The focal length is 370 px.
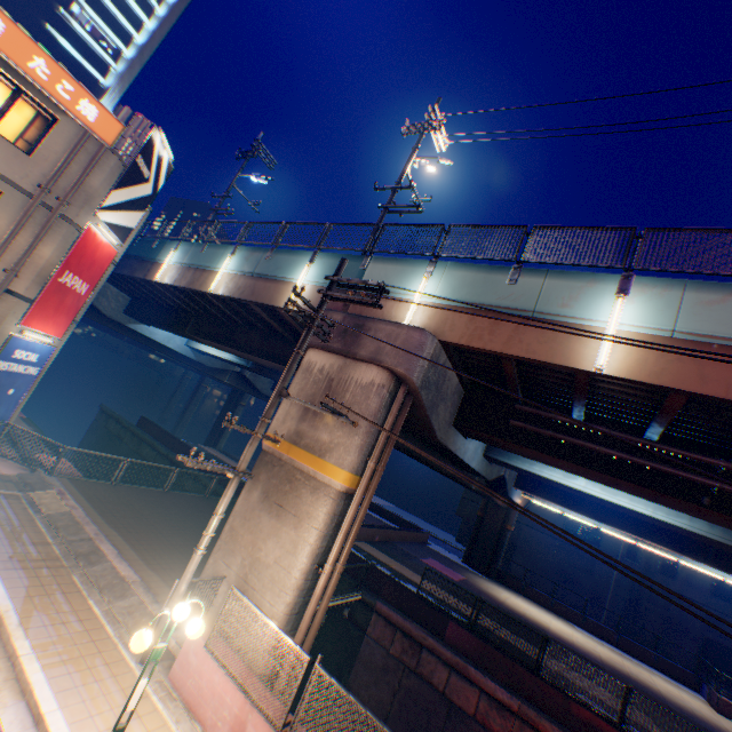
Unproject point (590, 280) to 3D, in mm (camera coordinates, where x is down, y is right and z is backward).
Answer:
(-2075, 5474, -8914)

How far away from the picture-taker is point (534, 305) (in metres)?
9.30

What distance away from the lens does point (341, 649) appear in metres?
16.0

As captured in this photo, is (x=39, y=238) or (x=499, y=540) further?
(x=499, y=540)

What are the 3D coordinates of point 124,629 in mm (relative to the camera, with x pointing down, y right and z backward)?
(5847, -5365, -8117)

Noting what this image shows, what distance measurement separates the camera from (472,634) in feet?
46.7

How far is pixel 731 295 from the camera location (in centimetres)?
749

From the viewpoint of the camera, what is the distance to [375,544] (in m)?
25.9

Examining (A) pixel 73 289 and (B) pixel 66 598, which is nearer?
(B) pixel 66 598

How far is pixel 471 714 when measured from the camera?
13.2 m

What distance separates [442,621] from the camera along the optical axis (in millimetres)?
14852

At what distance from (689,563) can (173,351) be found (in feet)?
139

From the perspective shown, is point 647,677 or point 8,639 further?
point 647,677

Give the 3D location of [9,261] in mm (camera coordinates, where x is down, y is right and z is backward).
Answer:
(-3333, -11347, -11656)

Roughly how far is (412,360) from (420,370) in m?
0.36

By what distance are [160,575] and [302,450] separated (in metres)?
5.67

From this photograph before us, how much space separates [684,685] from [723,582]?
1474 cm

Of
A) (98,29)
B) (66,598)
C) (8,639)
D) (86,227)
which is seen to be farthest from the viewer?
(98,29)

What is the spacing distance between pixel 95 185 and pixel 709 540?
82.8 ft

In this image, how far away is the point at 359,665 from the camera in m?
15.4

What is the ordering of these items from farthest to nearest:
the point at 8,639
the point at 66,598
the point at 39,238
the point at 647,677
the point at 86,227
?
the point at 647,677
the point at 86,227
the point at 39,238
the point at 66,598
the point at 8,639

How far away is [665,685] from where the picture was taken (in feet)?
75.8

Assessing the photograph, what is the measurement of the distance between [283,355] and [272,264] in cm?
451
